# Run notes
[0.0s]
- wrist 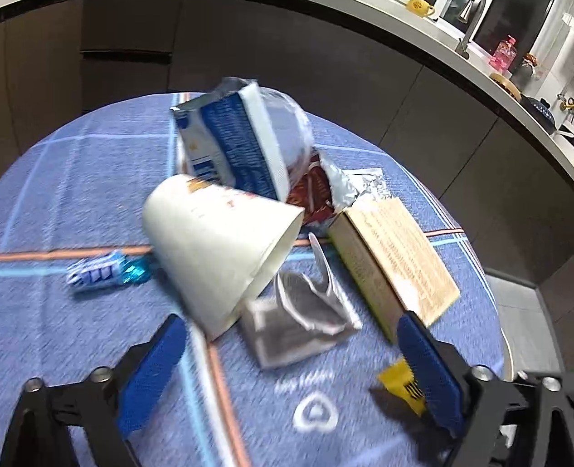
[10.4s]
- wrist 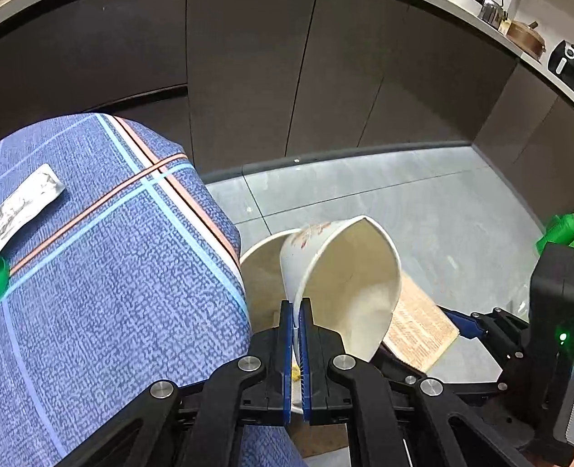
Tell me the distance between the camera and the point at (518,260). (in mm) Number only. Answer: 1015
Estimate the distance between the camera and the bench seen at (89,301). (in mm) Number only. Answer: 134
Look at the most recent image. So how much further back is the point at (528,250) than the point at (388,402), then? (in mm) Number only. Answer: 1006
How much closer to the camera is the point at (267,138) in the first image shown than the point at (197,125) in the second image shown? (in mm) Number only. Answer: 609
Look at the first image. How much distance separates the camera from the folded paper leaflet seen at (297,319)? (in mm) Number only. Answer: 133
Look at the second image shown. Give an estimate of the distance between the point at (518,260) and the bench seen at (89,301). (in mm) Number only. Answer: 1537
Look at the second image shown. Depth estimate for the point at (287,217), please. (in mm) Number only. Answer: 941
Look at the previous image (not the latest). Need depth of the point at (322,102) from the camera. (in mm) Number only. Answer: 735
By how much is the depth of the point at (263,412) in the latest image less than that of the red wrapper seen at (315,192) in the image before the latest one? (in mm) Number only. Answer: 152
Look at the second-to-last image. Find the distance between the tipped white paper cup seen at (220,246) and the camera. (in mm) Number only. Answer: 140
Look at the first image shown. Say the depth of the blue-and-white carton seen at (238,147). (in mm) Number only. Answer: 162
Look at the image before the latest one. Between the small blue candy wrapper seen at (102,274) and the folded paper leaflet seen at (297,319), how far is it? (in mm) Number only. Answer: 117
